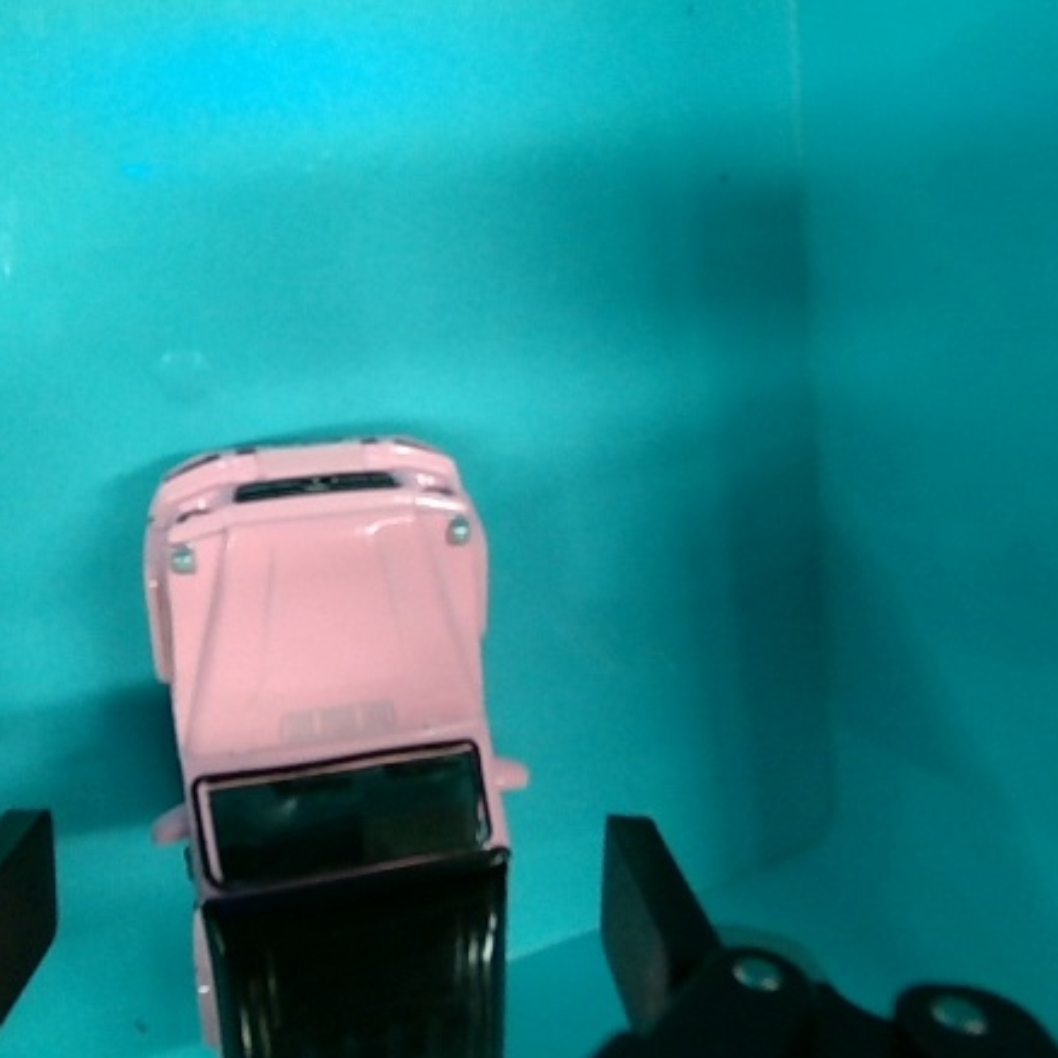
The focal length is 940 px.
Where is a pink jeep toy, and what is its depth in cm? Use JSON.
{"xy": [315, 571], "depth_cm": 14.6}
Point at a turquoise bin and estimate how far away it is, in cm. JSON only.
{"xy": [745, 228], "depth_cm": 17.0}
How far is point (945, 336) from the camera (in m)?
0.153
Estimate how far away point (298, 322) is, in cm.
15.5
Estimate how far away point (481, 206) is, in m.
0.157
